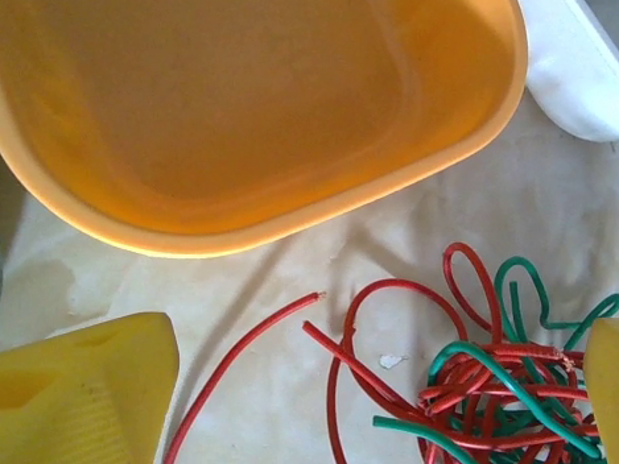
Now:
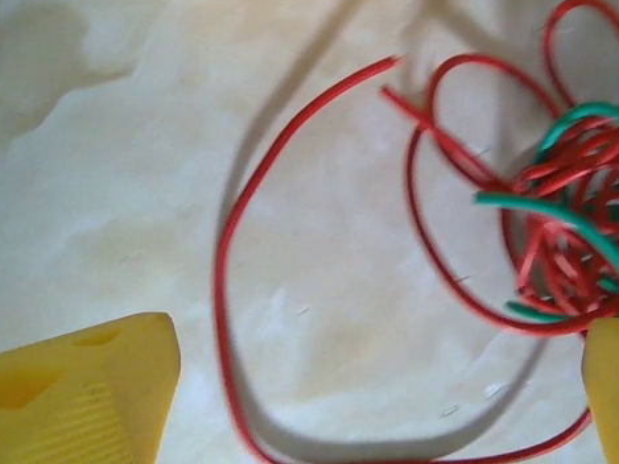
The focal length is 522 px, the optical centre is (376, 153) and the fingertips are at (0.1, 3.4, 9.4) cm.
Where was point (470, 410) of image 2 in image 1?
out of view
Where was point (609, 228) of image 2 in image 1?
[487, 443]
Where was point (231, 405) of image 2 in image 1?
out of view
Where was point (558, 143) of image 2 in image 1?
[441, 370]
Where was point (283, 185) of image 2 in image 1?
[224, 402]
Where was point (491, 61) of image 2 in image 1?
[405, 283]
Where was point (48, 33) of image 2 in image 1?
[43, 285]
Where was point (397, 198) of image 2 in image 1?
[323, 409]
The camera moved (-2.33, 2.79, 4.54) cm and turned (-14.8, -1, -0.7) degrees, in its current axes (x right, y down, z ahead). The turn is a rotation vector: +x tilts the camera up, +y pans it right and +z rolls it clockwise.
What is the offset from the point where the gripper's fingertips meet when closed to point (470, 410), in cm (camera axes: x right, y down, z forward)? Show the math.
In image 1: out of view, so can't triangulate
Estimated depth ≈ 17.1 cm
Right of the camera = (x − centre x) × depth / focal length = (470 − 376) × 17.1 / 522 = 3.1 cm
Down from the camera = (y − centre y) × depth / focal length = (410 − 153) × 17.1 / 522 = 8.4 cm
Offset = (right, down, depth) − fingertips = (3.1, 8.4, 17.1) − (0.1, 3.4, 9.4) = (3.0, 5.0, 7.7) cm
Between the fingers? no
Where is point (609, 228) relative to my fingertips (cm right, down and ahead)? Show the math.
In image 1: (487, 443)
Lens distortion: small
Without the rotation = (487, 443) rotated by (14.8, 1, 0.7) degrees = (483, 288)
Parallax in x = 483 − 609 = -126 px
Pixels from centre = 483 − 376 = 107 px
Depth = (focal length × move right − pixels from centre × move ahead) / parallax = (522 × (-2.33) − 107 × 4.54) / (-126) = (-1216.26 − 485.78) / (-126) = -1702.04 / (-126) = 13.5 cm
Right of the camera = (x − centre x) × depth / focal length = (609 − 376) × 13.5 / 522 = 6.0 cm
Down from the camera = (y − centre y) × depth / focal length = (228 − 153) × 13.5 / 522 = 1.9 cm
Offset = (right, down, depth) − fingertips = (6.0, 1.9, 13.5) − (0.1, 3.4, 9.4) = (5.9, -1.5, 4.1) cm
Between the fingers? no
